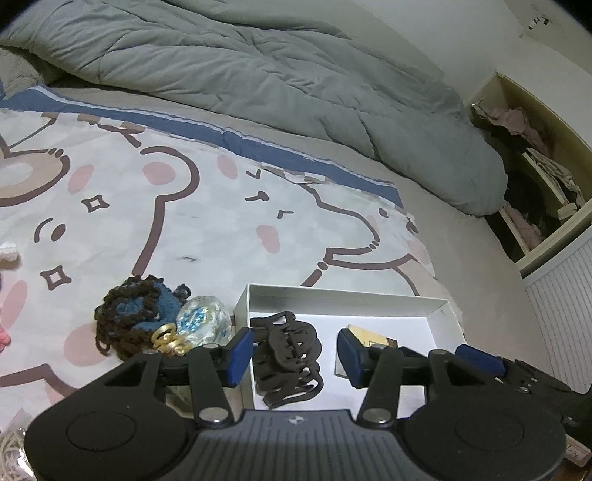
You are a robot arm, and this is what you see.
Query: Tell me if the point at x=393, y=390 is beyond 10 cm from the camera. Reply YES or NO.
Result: NO.
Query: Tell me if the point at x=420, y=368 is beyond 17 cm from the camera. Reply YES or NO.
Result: NO.
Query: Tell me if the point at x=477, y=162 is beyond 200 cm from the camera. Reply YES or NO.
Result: NO.
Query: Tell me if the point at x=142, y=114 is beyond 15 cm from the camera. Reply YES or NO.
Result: YES.
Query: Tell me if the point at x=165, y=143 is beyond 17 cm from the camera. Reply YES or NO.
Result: YES.
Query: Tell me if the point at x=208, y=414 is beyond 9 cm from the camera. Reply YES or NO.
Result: NO.
